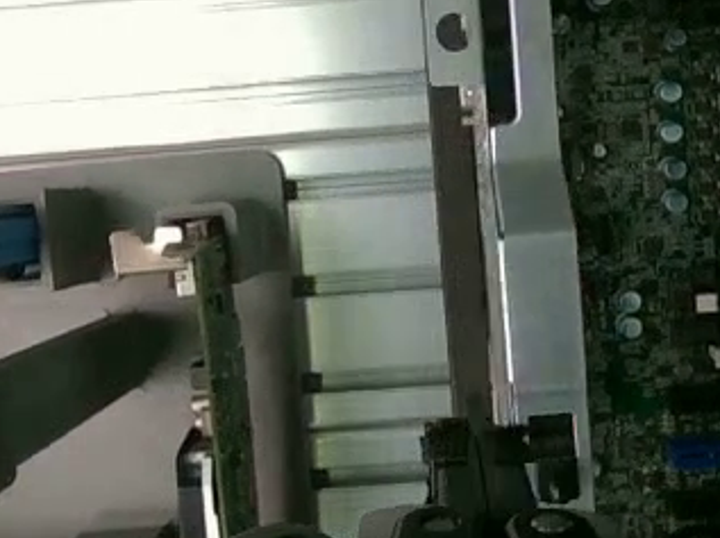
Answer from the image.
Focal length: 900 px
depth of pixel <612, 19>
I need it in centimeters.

Depth: 32.5cm.

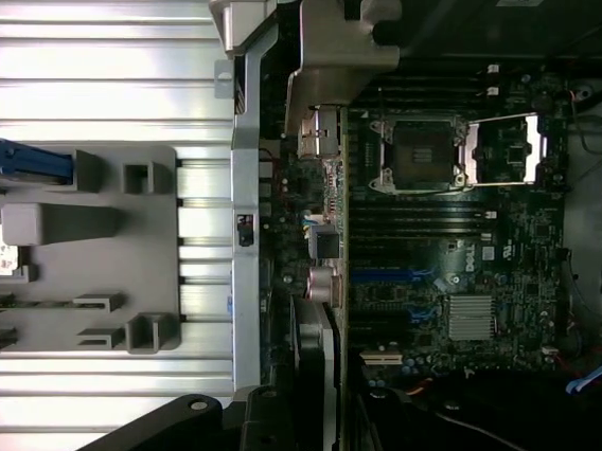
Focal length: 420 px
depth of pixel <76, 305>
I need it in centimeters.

Depth: 40.1cm.

